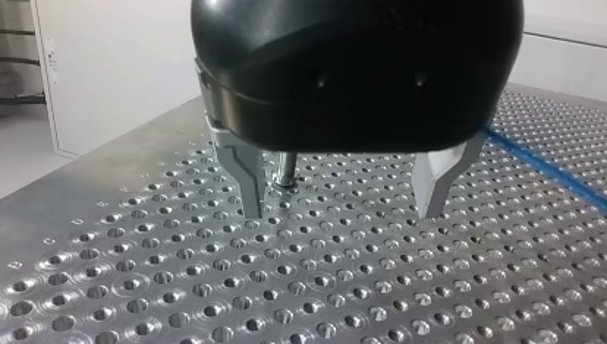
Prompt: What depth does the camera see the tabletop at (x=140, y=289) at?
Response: Estimated at 20.2cm.

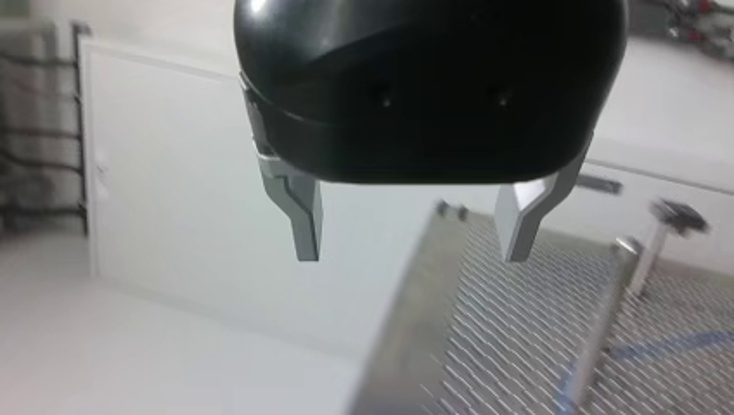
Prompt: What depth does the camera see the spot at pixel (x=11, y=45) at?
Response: Estimated at 156.9cm.

